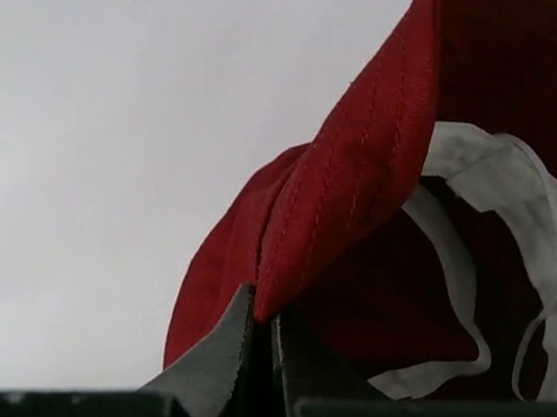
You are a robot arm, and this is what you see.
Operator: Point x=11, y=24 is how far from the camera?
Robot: 72.7 centimetres
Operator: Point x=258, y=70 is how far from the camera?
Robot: 77.8 centimetres
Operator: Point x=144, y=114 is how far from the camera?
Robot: 75.3 centimetres
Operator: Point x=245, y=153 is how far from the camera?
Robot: 77.5 centimetres
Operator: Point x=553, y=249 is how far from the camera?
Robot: 20.6 centimetres
